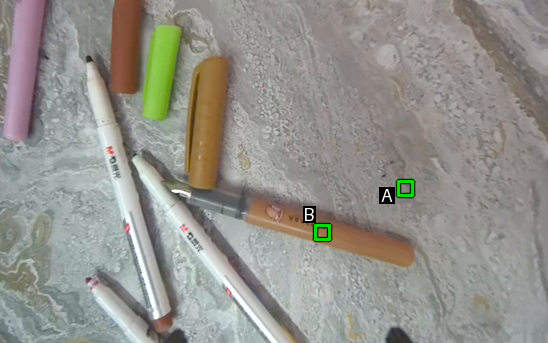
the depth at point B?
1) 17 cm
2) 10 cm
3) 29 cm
1
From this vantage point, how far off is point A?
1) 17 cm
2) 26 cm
1
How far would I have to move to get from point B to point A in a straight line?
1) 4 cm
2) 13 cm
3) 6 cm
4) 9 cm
1
